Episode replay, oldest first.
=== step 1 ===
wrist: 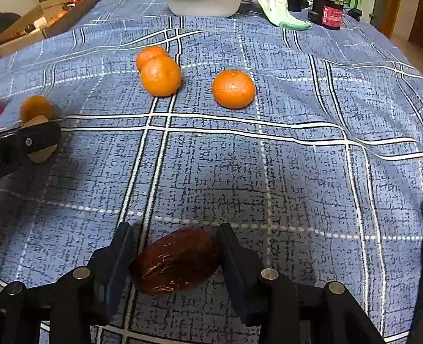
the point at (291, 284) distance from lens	2.8 inches
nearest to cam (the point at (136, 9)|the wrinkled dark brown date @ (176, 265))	The wrinkled dark brown date @ (176, 265)
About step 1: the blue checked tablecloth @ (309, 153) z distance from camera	6.4 inches
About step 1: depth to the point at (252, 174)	5.9 inches
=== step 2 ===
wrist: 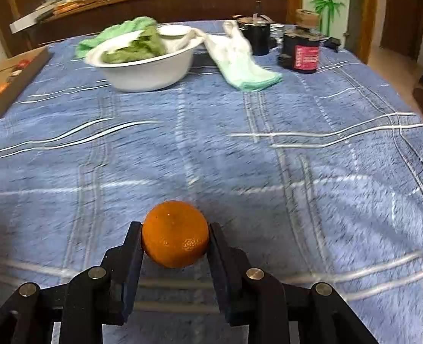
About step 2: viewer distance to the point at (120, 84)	9.6 inches
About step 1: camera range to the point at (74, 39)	10.8 inches
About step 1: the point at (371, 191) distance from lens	5.7 inches
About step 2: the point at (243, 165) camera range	6.5 inches
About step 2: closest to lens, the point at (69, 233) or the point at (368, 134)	The point at (69, 233)
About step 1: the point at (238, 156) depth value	6.2 inches
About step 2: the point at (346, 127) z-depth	8.1 inches
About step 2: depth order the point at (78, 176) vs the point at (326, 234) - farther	The point at (78, 176)
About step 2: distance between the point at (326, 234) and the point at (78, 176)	7.6 inches
